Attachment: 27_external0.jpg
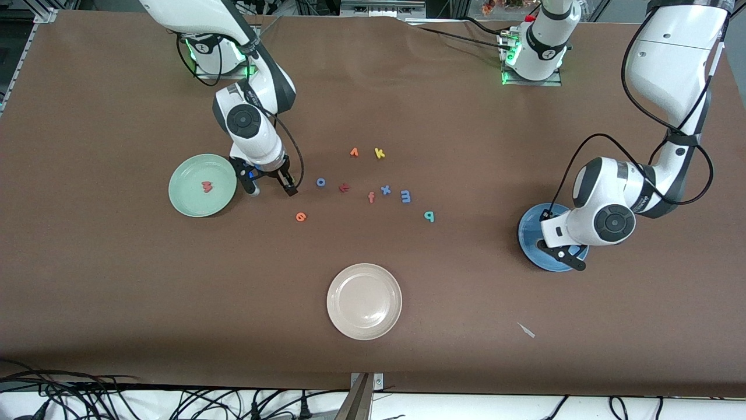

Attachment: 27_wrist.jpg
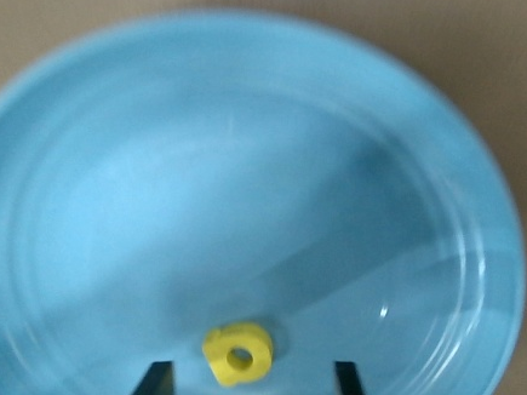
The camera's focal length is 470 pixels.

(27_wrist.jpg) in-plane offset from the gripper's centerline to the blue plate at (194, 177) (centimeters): left by 1.9, up by 7.3
